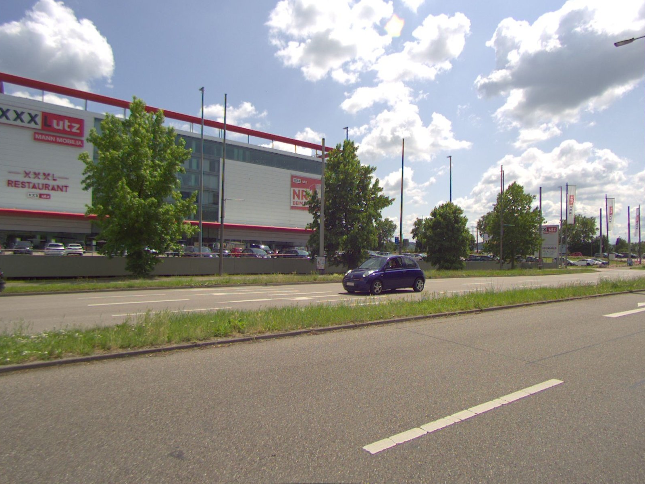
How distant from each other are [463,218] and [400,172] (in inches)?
381

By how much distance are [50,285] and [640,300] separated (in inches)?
824

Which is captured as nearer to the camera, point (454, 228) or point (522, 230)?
point (454, 228)

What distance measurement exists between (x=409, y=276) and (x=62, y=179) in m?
73.2

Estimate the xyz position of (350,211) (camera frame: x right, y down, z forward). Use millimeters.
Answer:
(2234, -2271, 31085)

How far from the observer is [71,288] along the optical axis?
1621 cm

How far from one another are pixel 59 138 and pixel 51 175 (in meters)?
6.34

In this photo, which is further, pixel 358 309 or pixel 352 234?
pixel 352 234

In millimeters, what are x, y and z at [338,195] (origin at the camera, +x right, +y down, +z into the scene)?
(1310, -3488, 31324)

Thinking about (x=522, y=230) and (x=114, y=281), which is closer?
(x=114, y=281)

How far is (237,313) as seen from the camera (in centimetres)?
711

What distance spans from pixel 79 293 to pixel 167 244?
9.47m

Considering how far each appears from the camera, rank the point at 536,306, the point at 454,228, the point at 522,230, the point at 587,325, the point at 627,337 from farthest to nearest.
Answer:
the point at 522,230 > the point at 454,228 > the point at 536,306 > the point at 587,325 > the point at 627,337

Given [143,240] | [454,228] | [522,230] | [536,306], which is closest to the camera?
[536,306]

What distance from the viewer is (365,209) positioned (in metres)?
30.4

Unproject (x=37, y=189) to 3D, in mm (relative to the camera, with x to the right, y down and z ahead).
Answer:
(-48366, -8527, 67088)

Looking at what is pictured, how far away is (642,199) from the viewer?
19.7 metres

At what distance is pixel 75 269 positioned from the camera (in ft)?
84.1

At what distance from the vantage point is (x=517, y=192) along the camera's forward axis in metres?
46.7

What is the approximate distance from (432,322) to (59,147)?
7987 centimetres

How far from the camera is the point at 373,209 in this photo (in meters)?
30.1

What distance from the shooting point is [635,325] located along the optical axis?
8.01 m

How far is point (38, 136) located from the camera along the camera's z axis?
2648 inches
